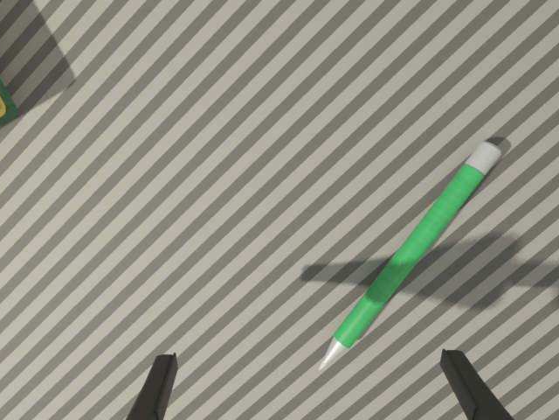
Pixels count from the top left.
Prompt: please estimate depth for the surface at (202,250)
A. 18.2 centimeters
B. 11.0 centimeters
Response: A.

Prompt: Can you tell how far the pen at (413,248) is from the camera?
A. 16.7 centimeters
B. 32.5 centimeters
Response: A.

Prompt: Depth of the surface at (479,244) from the viewer?
A. 17.5 centimeters
B. 9.9 centimeters
Response: A.

Prompt: Has the surface at (85,404) got more than 10 centimeters of space between it and the camera?
A. Yes
B. No
Response: A.

Prompt: At what distance from the camera does the surface at (441,374) appear?
A. 18.2 centimeters
B. 11.0 centimeters
Response: A.

